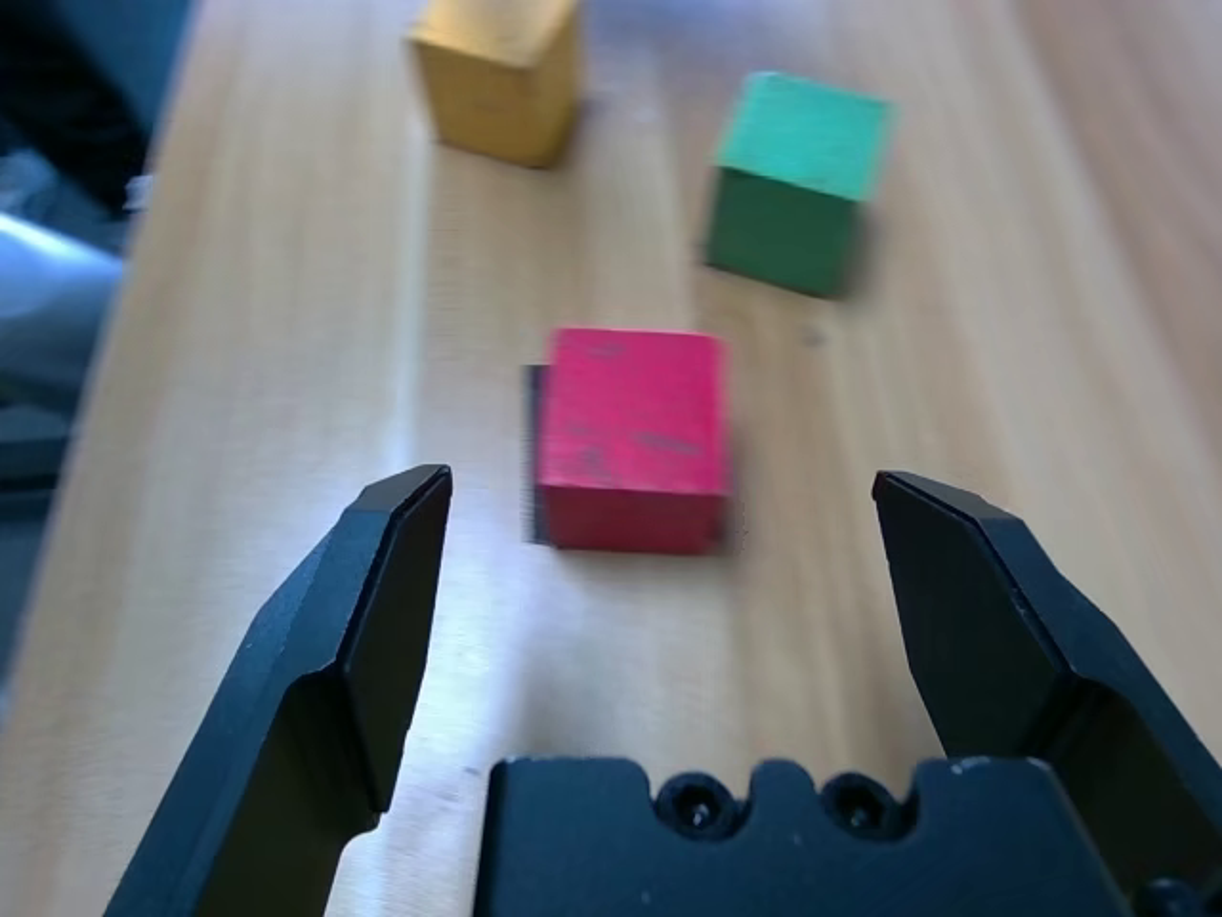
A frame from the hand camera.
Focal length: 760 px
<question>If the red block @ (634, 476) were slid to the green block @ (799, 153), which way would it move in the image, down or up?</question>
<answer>Up</answer>
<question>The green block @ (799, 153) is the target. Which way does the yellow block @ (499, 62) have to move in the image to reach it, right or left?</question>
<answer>Right</answer>
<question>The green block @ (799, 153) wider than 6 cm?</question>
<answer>No</answer>
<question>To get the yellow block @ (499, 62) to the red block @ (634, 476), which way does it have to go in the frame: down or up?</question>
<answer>Down</answer>
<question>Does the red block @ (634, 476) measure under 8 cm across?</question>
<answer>Yes</answer>
